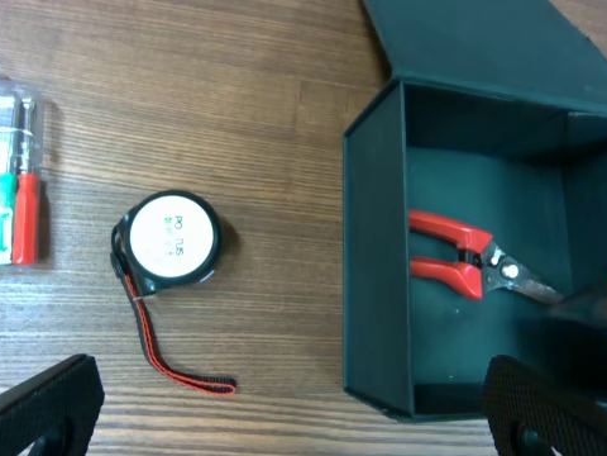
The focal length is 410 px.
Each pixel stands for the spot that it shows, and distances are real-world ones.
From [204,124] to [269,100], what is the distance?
5.1 cm

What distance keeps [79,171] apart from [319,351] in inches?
7.45

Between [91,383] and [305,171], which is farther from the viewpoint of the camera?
[305,171]

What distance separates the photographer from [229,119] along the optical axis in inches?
11.10

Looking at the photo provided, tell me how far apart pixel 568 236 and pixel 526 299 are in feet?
0.228

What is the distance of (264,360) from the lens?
0.258 metres

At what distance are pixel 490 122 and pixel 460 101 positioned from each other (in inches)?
1.52

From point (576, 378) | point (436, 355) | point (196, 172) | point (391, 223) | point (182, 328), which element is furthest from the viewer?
point (576, 378)

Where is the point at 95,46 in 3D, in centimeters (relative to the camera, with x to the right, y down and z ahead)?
(-13.8, -12.0, 26.7)

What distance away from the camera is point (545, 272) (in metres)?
0.327

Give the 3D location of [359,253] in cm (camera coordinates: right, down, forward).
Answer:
(3.6, 1.7, 26.3)

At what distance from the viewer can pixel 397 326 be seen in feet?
0.697

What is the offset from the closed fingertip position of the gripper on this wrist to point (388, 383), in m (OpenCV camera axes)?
(0.048, 0.047, 0.121)

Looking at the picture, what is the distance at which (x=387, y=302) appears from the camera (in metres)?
0.225

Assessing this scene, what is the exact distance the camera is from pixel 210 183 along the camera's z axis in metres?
0.270

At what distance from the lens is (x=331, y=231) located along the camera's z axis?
11.28 inches

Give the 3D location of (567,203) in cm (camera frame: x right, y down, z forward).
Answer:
(21.8, -2.0, 34.1)

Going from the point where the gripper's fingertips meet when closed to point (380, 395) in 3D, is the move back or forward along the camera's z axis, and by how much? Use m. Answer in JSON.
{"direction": "forward", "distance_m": 0.129}

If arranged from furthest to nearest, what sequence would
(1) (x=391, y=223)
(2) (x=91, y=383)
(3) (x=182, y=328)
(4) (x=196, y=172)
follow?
(4) (x=196, y=172) → (3) (x=182, y=328) → (1) (x=391, y=223) → (2) (x=91, y=383)

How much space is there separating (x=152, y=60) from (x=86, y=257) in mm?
138

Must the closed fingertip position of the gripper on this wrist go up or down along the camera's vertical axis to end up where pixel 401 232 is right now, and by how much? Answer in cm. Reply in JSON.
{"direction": "up", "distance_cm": 3.2}

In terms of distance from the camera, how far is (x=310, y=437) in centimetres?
25.6

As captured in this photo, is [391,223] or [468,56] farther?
[468,56]

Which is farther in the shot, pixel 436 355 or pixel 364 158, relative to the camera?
pixel 436 355

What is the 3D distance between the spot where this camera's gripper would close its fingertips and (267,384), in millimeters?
174

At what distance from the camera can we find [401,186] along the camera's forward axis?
219mm

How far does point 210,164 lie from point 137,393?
5.81 inches
